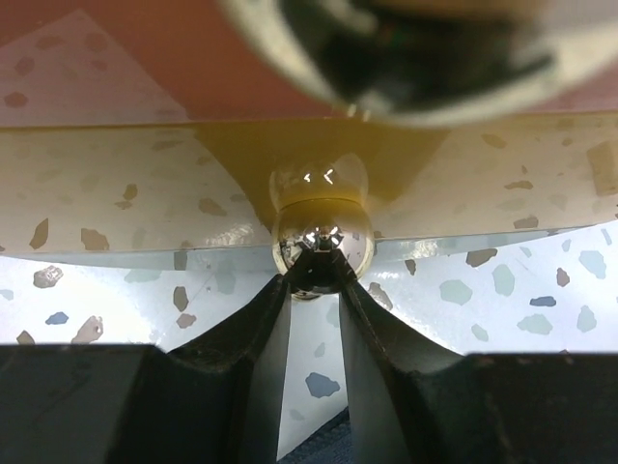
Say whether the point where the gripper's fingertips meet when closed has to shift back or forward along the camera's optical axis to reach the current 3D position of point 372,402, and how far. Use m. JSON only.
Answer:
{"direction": "back", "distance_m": 0.079}

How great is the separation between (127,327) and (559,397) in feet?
0.72

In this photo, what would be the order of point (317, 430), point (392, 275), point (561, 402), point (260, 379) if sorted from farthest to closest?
1. point (392, 275)
2. point (317, 430)
3. point (260, 379)
4. point (561, 402)

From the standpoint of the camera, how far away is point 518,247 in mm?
231

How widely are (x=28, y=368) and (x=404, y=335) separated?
0.07m

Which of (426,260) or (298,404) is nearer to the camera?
(298,404)

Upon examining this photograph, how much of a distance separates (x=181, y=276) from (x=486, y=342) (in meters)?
0.18

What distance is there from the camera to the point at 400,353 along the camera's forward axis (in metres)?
0.08

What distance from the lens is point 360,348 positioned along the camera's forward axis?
86 millimetres

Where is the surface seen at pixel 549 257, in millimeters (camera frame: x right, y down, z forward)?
(143, 12, 230)

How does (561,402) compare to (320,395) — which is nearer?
(561,402)

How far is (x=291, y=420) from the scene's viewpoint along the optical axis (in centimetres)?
20.4

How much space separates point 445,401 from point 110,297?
0.21 meters

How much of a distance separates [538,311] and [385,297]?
0.303ft

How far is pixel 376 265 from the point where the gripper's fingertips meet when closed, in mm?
82

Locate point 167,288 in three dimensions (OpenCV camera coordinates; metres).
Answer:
(-0.084, 0.028, 0.213)

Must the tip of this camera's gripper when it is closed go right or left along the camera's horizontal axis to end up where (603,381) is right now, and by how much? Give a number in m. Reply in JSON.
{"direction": "right", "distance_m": 0.026}

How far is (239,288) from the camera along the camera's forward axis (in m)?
0.22

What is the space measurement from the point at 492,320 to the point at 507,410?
21.2 cm

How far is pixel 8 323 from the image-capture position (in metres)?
0.20

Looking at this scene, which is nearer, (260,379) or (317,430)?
(260,379)

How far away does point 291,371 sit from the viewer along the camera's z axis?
8.23 inches

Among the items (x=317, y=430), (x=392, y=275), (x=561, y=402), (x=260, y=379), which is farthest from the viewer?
(x=392, y=275)

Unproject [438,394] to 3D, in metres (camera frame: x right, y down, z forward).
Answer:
(0.013, 0.017, 0.041)

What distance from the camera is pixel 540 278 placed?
0.746 feet

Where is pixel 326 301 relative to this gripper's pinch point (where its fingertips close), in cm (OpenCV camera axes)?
(0.7, 1.8, 6.8)

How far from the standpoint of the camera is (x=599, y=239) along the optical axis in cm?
23.5
